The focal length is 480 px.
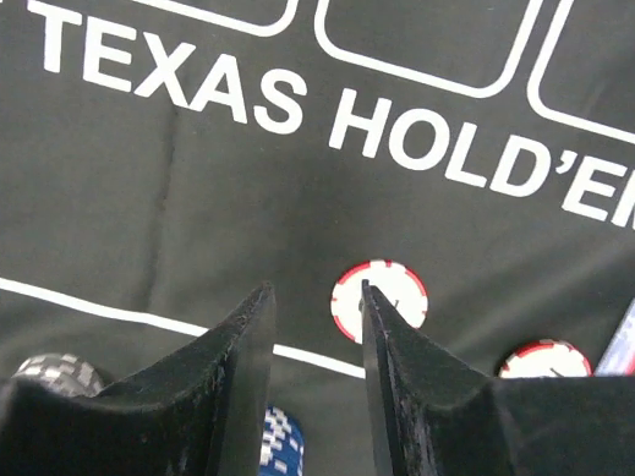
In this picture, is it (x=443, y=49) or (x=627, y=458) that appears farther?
(x=443, y=49)

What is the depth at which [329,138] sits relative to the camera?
17.8cm

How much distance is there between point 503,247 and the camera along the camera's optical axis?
0.191 m

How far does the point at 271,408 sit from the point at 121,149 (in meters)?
0.132

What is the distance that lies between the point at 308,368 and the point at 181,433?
0.161 m

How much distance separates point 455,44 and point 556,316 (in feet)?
0.397

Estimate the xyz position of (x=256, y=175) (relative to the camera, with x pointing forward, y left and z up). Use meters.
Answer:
(0.185, 0.023, 0.024)

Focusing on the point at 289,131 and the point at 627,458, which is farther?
the point at 289,131

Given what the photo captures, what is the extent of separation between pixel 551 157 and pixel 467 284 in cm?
6.0

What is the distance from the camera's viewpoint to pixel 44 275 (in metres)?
0.207

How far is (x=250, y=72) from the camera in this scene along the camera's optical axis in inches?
6.72

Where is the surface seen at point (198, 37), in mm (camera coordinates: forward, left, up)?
(167, 41, 70)

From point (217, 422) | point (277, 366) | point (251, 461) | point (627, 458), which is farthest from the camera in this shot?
point (277, 366)

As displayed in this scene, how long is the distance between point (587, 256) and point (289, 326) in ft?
0.420

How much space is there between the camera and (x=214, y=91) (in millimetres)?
174

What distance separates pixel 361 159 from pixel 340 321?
0.071 metres

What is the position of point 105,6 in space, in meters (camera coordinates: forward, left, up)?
(0.165, 0.072, 0.079)

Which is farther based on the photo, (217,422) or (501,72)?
(501,72)

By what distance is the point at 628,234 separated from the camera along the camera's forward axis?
18.6cm

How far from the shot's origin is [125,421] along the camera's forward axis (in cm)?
4.6

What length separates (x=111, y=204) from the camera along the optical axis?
19.3 cm

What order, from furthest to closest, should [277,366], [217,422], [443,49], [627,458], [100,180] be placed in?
[277,366] → [100,180] → [443,49] → [217,422] → [627,458]

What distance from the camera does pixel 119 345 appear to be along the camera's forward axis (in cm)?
21.9
